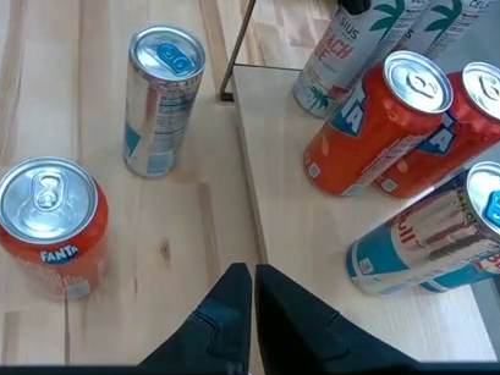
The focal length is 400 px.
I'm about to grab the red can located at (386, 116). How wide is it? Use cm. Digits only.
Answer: 5.7
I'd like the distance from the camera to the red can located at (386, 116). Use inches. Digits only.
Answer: 10.6
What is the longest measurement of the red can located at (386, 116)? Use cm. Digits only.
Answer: 12.6
